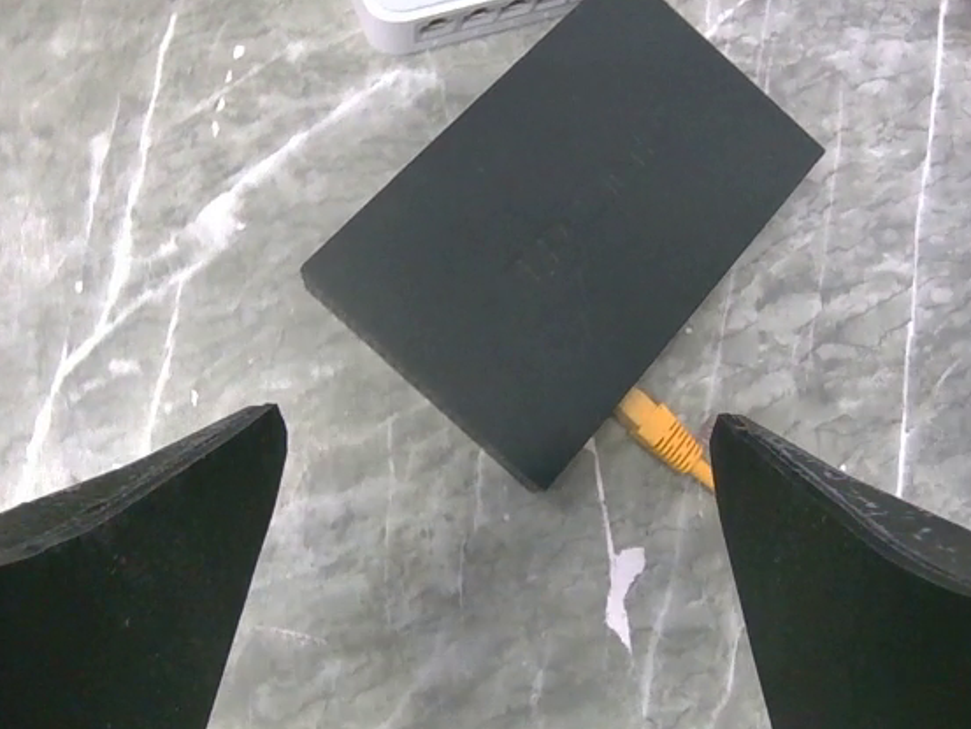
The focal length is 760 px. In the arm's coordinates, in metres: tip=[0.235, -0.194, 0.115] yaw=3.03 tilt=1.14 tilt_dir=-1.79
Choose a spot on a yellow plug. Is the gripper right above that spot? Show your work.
Yellow plug: at (643, 415)
Going straight down, the gripper lands at: (433, 463)
Error right in the image ≈ 0.066 m
Error up in the image ≈ 0.016 m
Image right, in the arm's axes = (cos(yaw), sin(yaw)) = (cos(3.03), sin(3.03)) = (-0.994, 0.111)
Image up, in the arm's axes = (-sin(yaw), cos(yaw)) = (-0.111, -0.994)
Move = error right × image right + error up × image up = 0.066 × (-0.994, 0.111) + 0.016 × (-0.111, -0.994) = (-0.067, -0.009) m
New position = tip + move = (0.235, -0.194) + (-0.067, -0.009) = (0.168, -0.203) m
Distance to move = √((-0.067)² + (-0.009)²) = 0.068 m
Lined up (within 0.02 m)? 0.068 ≥ 0.02, so no
